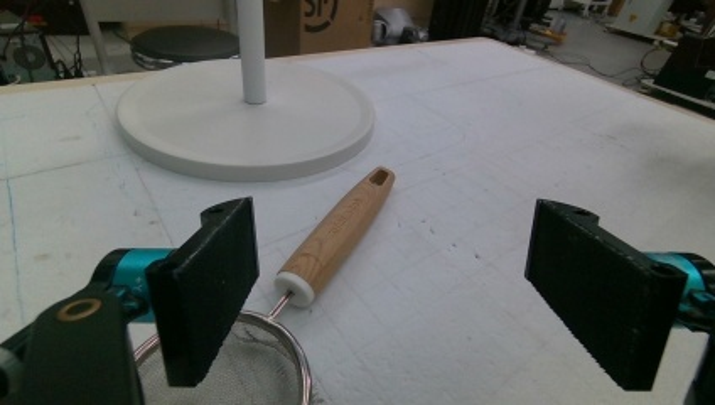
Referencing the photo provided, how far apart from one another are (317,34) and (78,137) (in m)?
1.672

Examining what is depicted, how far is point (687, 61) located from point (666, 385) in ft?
10.553

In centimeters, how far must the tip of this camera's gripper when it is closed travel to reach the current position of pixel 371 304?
7.8

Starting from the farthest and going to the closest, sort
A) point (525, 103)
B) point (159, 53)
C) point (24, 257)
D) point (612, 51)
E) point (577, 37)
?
1. point (577, 37)
2. point (612, 51)
3. point (159, 53)
4. point (525, 103)
5. point (24, 257)

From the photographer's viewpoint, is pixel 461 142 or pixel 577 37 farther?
pixel 577 37

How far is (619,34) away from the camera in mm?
4423

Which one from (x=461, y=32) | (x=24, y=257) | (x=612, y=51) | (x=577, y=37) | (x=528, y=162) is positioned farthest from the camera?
(x=577, y=37)

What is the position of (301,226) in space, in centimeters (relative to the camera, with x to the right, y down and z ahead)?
(-3.2, 1.5, 21.6)

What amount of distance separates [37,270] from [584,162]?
39.3cm

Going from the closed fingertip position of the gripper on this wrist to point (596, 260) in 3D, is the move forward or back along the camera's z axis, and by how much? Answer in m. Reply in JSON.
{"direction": "back", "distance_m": 0.036}

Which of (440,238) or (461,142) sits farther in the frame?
(461,142)

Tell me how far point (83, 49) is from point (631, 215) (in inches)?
100.17

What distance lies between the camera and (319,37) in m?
1.762

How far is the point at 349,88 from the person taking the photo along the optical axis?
14.37 inches

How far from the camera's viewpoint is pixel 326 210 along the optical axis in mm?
230

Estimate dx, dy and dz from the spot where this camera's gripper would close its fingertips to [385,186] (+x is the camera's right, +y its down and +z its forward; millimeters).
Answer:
(8, -16, 123)

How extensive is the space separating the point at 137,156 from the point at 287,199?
11.3 centimetres

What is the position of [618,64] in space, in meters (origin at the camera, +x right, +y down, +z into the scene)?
(2.371, -1.236, 3.274)

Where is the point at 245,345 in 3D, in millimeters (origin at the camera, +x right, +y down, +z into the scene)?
(-46, 60, 151)

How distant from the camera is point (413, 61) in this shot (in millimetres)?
503

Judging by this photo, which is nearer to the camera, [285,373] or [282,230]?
[285,373]

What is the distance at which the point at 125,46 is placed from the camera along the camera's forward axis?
2.104 meters

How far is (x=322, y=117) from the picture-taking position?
0.307m

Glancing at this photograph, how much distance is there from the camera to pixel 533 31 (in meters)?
3.642

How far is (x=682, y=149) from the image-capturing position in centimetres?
37.7

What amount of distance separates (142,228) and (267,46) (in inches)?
73.22

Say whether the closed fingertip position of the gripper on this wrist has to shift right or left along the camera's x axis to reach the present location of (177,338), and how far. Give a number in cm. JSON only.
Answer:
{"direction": "left", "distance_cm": 4.3}
